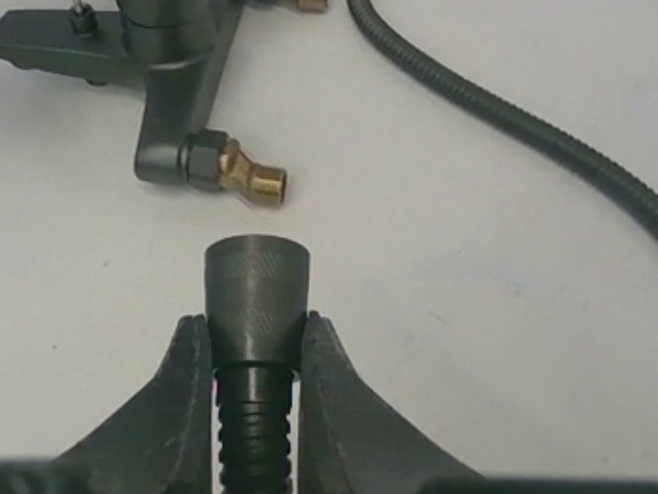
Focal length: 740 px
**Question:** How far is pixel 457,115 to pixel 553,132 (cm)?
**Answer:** About 5.1 centimetres.

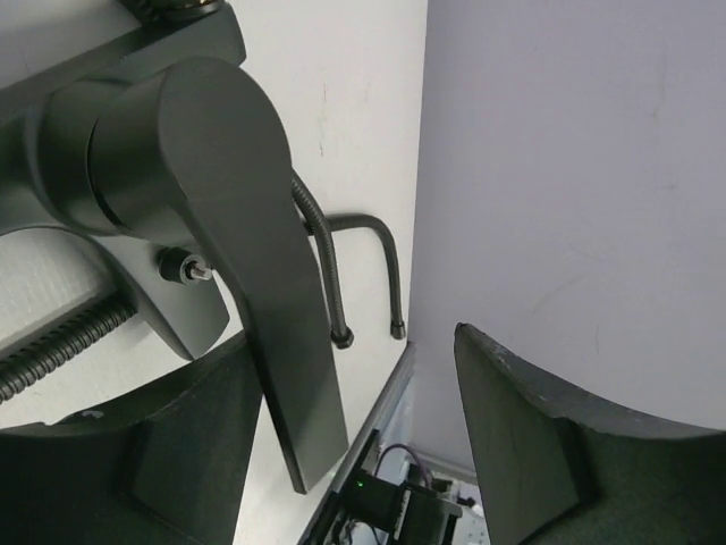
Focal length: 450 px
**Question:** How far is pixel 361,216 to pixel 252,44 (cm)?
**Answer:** About 21.5 centimetres.

